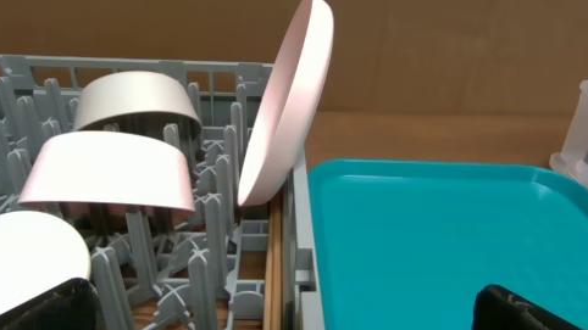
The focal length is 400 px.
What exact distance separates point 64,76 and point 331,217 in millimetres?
372

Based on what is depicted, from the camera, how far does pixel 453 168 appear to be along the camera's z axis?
1.505ft

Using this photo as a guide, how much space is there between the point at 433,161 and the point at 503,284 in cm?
17.3

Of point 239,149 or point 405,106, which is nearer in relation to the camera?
point 239,149

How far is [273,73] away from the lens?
39.9cm

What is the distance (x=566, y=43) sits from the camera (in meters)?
0.590

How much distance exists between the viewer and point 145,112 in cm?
32.2

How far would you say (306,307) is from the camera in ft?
0.565

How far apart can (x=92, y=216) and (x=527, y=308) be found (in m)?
0.310

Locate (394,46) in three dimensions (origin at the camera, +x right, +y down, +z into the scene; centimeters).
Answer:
(14.6, -17.2, 57.5)

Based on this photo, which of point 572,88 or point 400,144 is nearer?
point 400,144

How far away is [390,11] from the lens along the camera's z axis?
21.60 inches

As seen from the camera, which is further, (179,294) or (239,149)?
(239,149)

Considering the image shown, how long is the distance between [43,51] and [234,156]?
1.378 ft

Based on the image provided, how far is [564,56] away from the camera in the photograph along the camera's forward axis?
60.1cm

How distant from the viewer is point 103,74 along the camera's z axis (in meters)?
0.480

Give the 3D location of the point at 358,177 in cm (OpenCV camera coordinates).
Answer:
(7.2, 1.4, 45.1)

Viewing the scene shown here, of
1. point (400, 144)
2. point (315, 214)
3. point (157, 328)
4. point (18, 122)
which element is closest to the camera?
point (157, 328)

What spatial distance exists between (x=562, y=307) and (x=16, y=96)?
1.986 ft

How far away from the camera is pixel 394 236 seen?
1.204ft

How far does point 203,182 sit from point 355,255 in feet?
0.524

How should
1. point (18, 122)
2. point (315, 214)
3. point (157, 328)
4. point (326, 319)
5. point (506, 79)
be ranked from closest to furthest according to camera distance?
point (157, 328) < point (326, 319) < point (315, 214) < point (18, 122) < point (506, 79)

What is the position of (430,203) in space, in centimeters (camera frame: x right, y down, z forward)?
(14.1, 4.1, 41.4)
